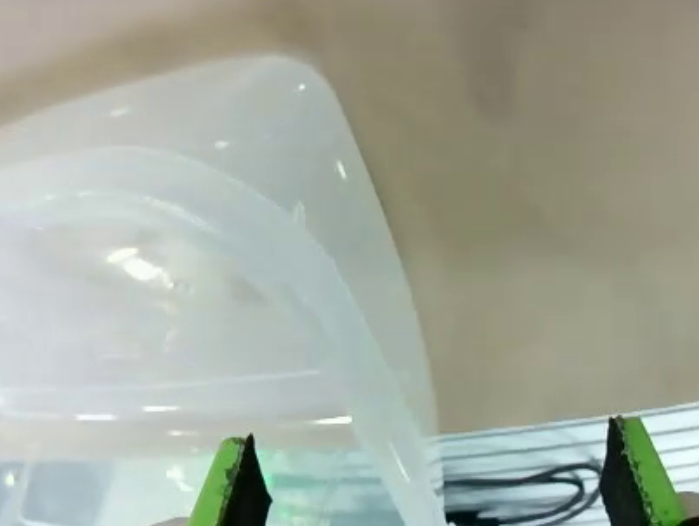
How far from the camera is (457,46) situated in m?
0.165

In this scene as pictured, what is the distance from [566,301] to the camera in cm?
21.7

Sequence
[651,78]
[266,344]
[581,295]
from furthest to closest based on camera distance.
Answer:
[266,344] → [581,295] → [651,78]

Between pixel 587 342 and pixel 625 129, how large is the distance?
92 millimetres

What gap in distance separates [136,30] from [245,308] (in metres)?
0.114

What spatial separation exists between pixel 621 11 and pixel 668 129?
40 millimetres

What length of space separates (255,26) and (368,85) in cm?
3.7

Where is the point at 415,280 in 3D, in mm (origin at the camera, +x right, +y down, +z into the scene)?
(23, 6, 222)

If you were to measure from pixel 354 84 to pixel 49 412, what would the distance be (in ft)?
0.888

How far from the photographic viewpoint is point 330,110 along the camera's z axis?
0.600 ft

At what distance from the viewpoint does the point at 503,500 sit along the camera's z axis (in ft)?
1.880

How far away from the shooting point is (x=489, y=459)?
0.532 meters

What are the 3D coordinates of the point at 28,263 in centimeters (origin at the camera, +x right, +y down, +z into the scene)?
(-14.1, -0.1, 25.2)

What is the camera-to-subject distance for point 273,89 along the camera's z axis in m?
0.178

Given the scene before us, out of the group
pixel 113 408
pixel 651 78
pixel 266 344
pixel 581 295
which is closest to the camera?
pixel 651 78

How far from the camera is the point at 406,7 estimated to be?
0.527ft

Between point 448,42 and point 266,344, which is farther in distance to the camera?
point 266,344

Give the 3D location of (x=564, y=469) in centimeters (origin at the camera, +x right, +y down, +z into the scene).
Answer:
(19.4, 18.8, 52.9)

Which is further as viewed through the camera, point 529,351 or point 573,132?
point 529,351

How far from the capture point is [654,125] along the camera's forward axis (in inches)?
6.60

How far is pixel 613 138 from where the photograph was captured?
0.173m

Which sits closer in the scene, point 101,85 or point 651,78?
point 651,78

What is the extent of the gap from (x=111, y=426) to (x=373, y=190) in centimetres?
21.9
